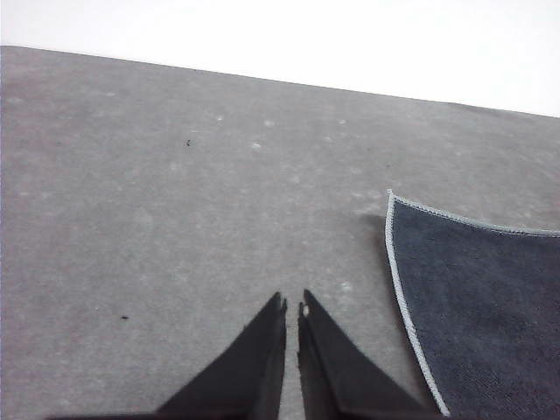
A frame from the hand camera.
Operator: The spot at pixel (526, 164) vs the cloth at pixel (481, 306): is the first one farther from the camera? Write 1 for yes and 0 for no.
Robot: 1
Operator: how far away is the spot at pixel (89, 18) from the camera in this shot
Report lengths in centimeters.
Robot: 63.0 centimeters
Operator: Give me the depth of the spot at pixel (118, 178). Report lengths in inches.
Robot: 14.7 inches
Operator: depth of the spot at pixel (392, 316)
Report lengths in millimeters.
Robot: 281 millimeters
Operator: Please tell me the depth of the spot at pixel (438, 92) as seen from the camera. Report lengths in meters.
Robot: 0.754 meters
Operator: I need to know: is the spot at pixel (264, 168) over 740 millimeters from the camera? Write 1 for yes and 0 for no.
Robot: 0
